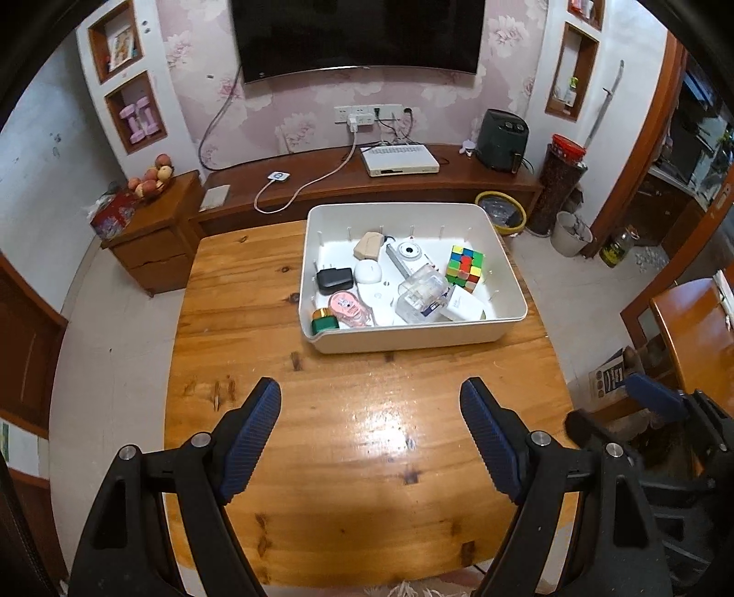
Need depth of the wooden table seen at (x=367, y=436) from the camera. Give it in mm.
341 millimetres.
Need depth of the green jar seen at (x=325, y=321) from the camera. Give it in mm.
386 millimetres.
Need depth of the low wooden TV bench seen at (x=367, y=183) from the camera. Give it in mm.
1089 millimetres.
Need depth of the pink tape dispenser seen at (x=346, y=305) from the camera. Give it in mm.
424 millimetres.
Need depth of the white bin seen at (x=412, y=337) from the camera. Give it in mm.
357 millimetres.
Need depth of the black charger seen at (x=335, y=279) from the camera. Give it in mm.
441 millimetres.
